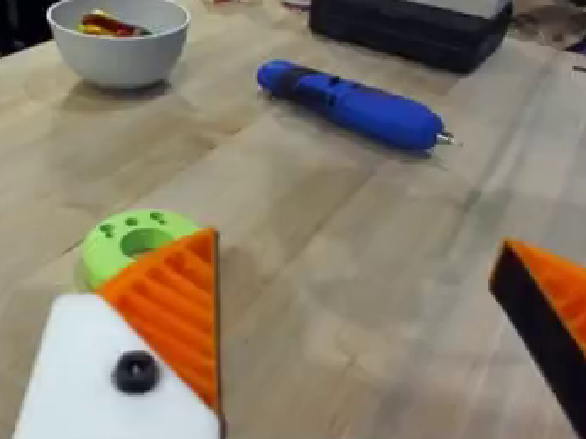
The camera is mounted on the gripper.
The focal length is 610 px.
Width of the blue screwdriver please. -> approx. 1.8 inches
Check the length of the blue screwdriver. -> approx. 8.5 inches
